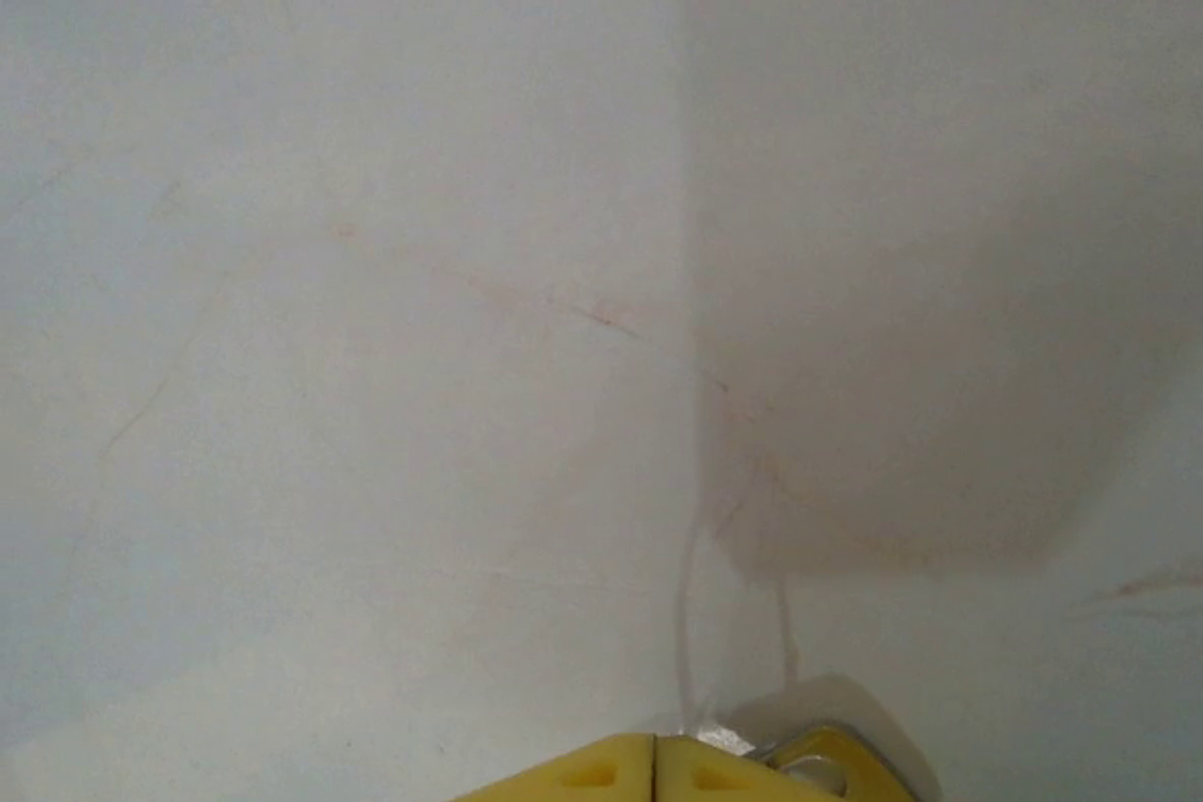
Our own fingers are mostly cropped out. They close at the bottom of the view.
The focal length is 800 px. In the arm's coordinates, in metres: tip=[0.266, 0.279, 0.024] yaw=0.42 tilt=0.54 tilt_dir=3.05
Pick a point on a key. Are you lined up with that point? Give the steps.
Key: at (821, 756)
Going straight down, the gripper lands at: (696, 734)
Gap right in the picture ≈ 0.016 m
Gap up in the picture ≈ 0.003 m
Picture right, in the arm's axes = (cos(yaw), sin(yaw)) = (cos(0.42), sin(0.42)) = (0.913, 0.408)
Picture up, in the arm's axes = (-sin(yaw), cos(yaw)) = (-0.408, 0.913)
Move = gap right × picture right + gap up × picture up = 0.016 × (0.913, 0.408) + 0.003 × (-0.408, 0.913) = (0.013, 0.009) m
Target = tip + move = (0.266, 0.279) + (0.013, 0.009) = (0.279, 0.288) m
Length of the move = √(0.013² + 0.009²) = 0.016 m
Lined up (within 0.02 m)? 0.016 < 0.02, so yes
